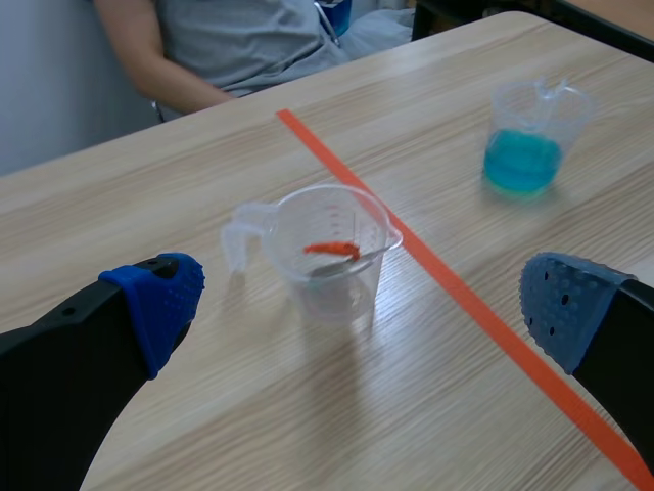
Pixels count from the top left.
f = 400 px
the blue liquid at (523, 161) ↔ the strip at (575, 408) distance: 23.2 centimeters
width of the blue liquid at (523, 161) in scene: 7.2 centimeters
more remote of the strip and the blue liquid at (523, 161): the blue liquid
